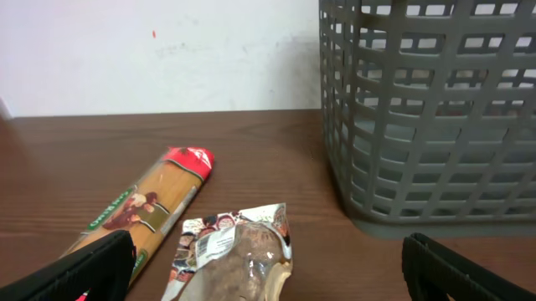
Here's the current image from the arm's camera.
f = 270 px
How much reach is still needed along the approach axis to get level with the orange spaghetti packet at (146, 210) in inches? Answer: 6.6
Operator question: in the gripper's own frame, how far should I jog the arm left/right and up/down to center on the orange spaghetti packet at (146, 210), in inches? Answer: left: 5.3, down: 4.6
